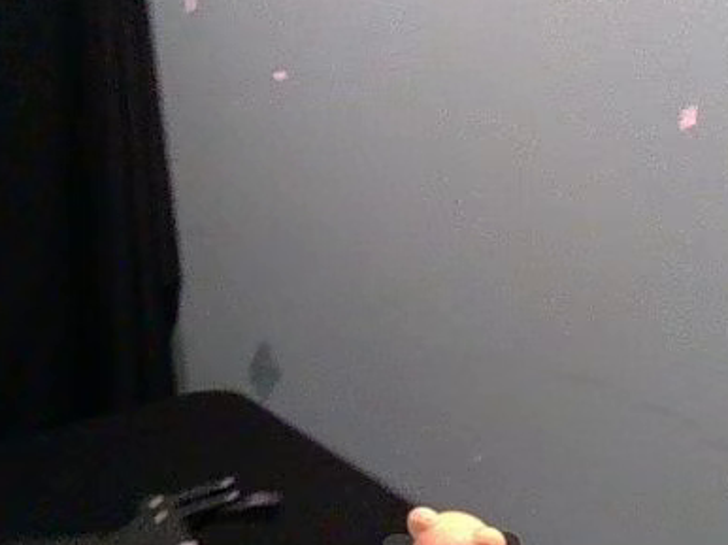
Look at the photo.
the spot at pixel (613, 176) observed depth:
468 millimeters.
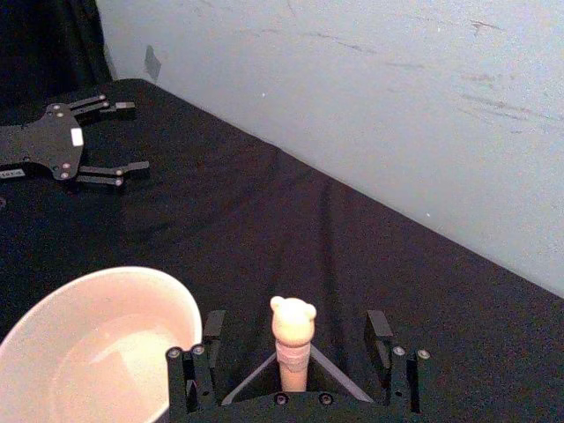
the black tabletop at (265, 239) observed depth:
401 millimeters.
